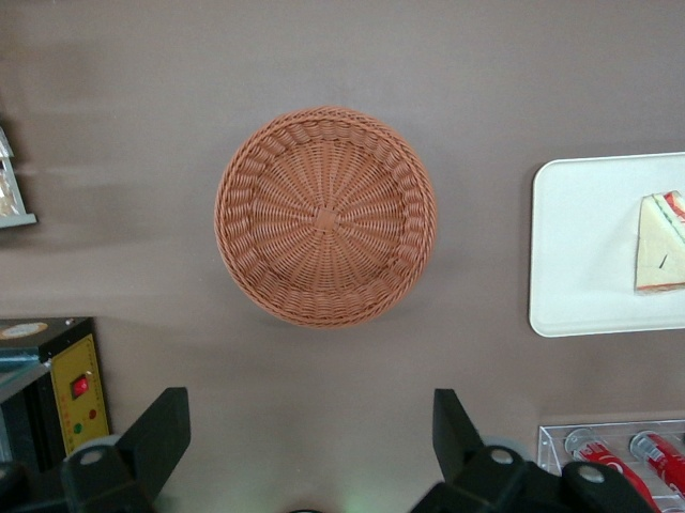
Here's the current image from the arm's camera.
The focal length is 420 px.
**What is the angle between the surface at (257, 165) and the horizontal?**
54 deg.

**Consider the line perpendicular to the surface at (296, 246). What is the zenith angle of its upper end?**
2 deg.

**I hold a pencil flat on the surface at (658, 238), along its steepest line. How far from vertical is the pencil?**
9 deg.

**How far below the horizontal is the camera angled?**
79 deg.

